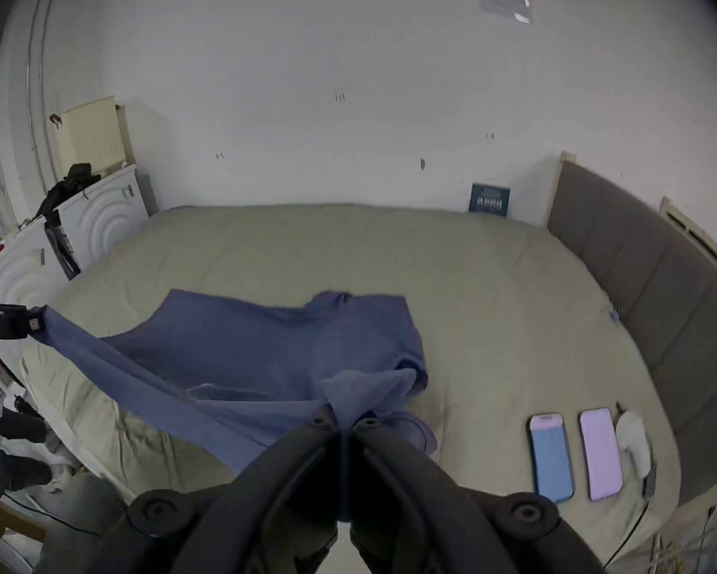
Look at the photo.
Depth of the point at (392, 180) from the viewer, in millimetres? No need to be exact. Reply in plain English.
It's 1070 millimeters away.

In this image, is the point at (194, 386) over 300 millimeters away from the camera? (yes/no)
Yes

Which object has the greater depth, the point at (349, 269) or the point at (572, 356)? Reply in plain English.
the point at (349, 269)

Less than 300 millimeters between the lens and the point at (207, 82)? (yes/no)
No

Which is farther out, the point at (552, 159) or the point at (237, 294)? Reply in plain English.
the point at (552, 159)

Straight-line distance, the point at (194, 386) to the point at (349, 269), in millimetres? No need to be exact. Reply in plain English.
Close to 457 millimeters.

